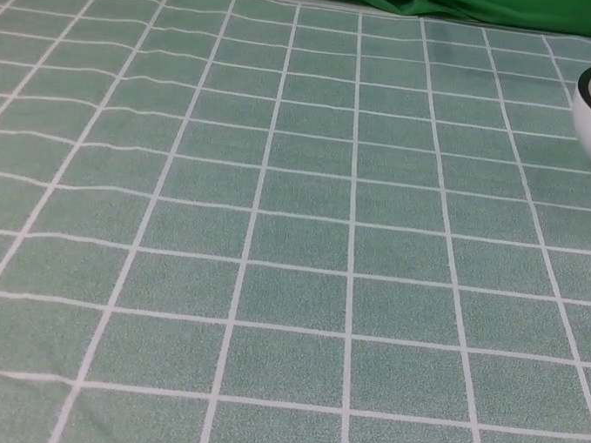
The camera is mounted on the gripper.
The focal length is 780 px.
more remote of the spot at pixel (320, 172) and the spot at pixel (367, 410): The spot at pixel (320, 172)
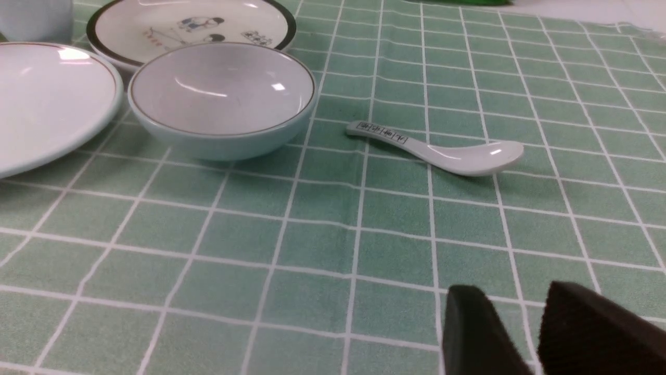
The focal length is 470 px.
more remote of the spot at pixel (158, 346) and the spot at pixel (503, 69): The spot at pixel (503, 69)
